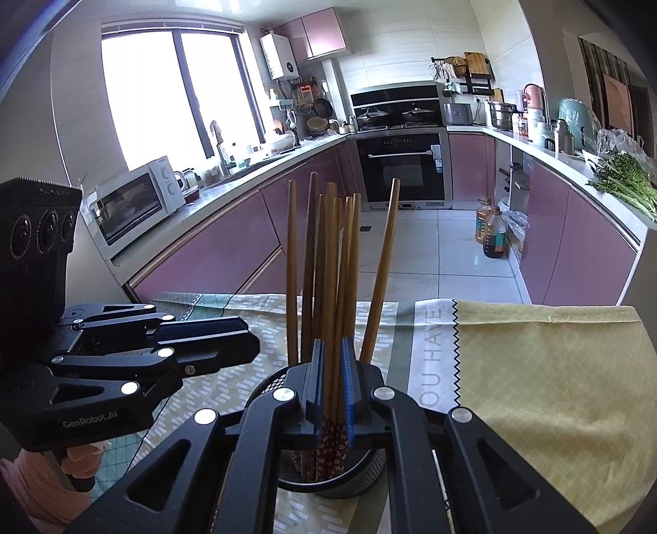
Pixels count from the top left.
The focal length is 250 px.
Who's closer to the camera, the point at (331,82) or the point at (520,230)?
point at (520,230)
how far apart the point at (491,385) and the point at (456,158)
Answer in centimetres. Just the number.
217.4
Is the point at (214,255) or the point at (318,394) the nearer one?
point at (318,394)
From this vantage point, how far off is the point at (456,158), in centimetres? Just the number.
176.8
